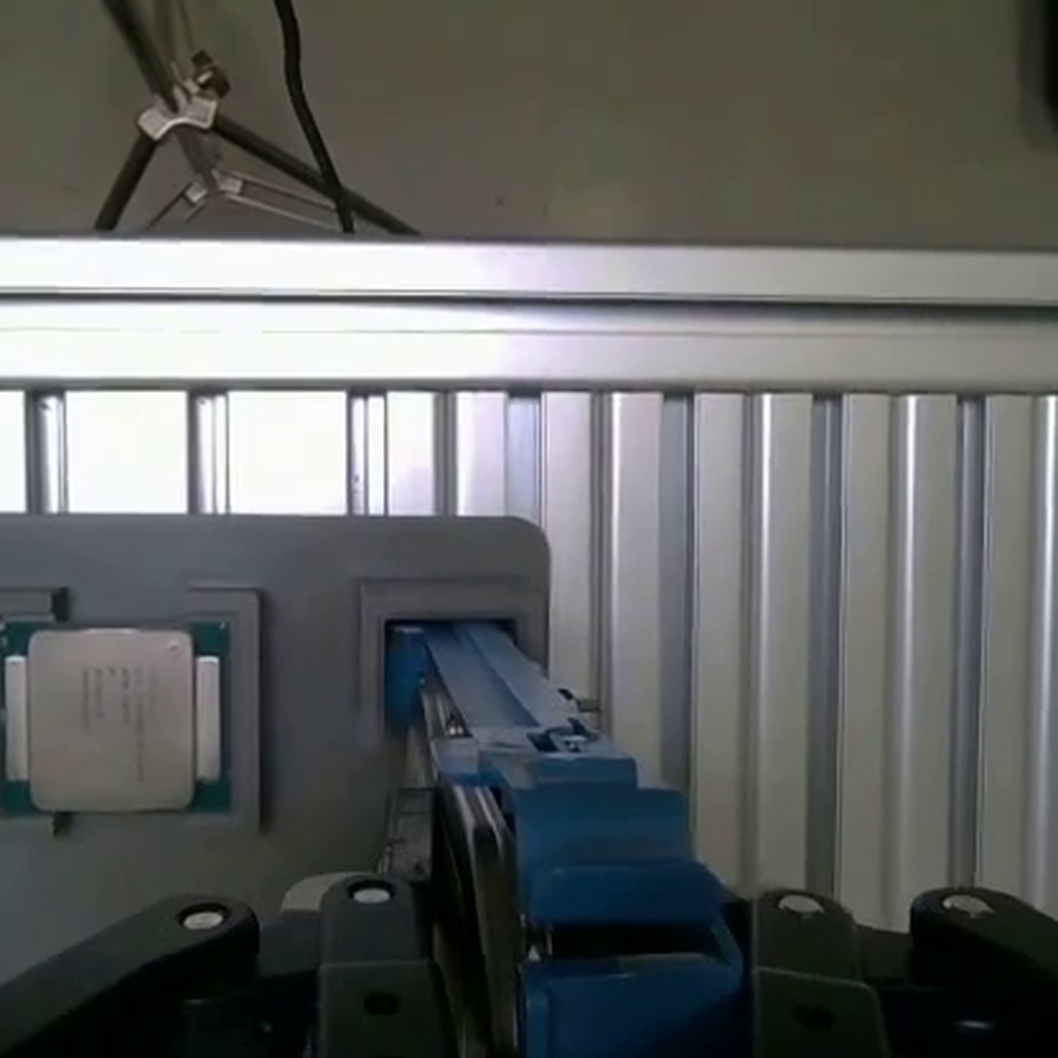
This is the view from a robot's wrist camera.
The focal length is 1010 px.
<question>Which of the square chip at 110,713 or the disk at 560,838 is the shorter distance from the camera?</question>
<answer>The disk</answer>
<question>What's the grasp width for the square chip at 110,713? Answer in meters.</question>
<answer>0.049 m</answer>
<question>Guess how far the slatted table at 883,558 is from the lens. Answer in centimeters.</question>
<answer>26.9 cm</answer>
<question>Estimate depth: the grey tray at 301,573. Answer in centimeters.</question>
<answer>24.3 cm</answer>
